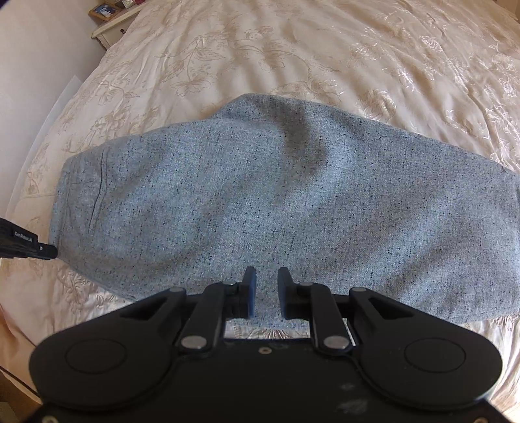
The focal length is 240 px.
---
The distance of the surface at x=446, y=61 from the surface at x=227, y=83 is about 40.1 centimeters.
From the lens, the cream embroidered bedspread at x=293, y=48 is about 32.5 centimeters away.
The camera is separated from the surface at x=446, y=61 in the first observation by 28.4 centimeters.
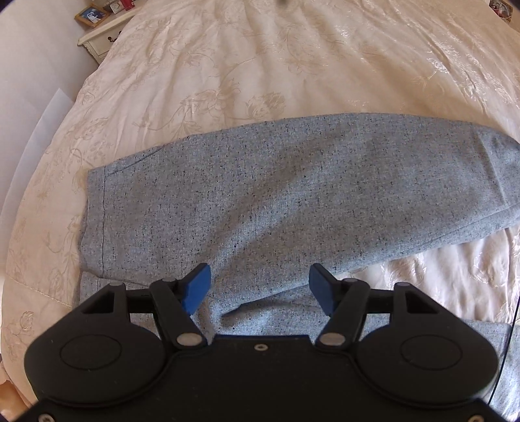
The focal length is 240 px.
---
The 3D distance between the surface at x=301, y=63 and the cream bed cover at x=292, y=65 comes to 1.7 centimeters.
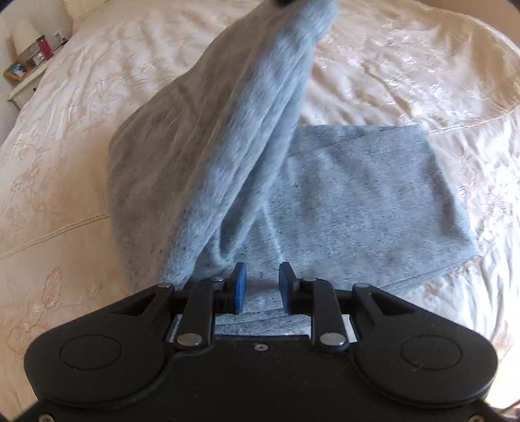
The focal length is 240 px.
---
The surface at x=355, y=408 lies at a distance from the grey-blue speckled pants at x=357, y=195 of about 21.0 centimeters.
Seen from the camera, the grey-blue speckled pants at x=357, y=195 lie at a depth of 22.4 centimeters.
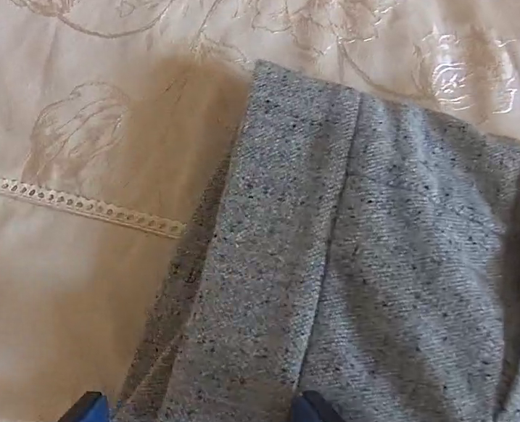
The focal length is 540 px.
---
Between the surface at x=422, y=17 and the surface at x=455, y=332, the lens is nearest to the surface at x=455, y=332.
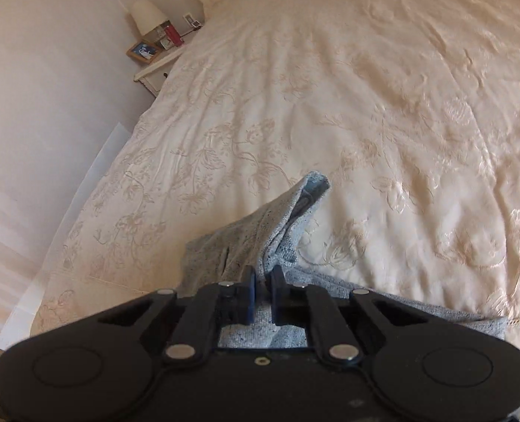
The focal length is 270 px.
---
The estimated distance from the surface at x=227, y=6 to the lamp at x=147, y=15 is 62.6 centimeters.
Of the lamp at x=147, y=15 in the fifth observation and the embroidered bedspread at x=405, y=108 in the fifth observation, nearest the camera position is the embroidered bedspread.
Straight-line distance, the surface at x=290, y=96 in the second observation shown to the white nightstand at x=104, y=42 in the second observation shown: 149.9 centimeters.
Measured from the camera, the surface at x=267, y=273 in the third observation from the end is 17.8 centimeters away.
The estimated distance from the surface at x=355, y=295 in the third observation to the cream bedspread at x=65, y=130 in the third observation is 48.7 centimeters.
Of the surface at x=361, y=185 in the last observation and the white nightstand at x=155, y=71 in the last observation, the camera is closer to the surface at x=361, y=185 in the last observation.
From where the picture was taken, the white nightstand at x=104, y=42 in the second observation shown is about 96.9 centimeters away.
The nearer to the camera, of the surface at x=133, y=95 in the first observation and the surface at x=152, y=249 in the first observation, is the surface at x=152, y=249 in the first observation.
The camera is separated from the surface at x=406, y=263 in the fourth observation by 15.3 centimeters.
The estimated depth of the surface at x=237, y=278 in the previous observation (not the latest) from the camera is 15.5 centimeters.
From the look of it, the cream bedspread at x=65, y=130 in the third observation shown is 30.8 centimeters from the camera.
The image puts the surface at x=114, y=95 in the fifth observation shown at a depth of 147.3 centimeters.
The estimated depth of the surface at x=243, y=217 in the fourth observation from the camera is 16.0 centimeters.
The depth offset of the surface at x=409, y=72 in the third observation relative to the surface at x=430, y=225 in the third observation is 14.4 centimeters.
